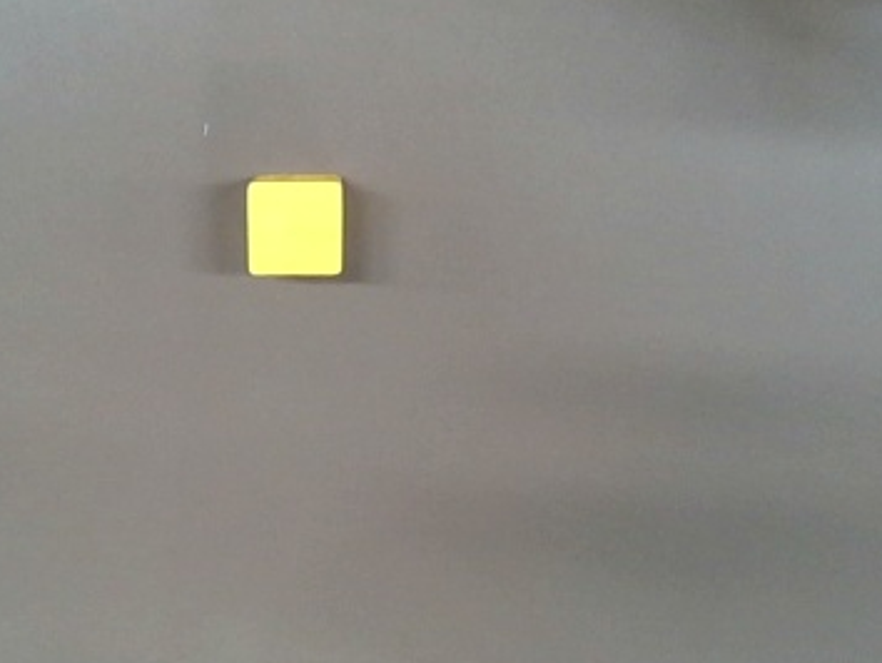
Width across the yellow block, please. About 0.048 m
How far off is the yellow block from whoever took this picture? About 0.488 m
